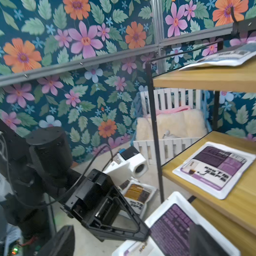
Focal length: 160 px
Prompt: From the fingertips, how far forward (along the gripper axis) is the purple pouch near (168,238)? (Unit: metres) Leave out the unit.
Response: 0.068

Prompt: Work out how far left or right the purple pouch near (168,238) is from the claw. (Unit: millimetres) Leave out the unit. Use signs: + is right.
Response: 50

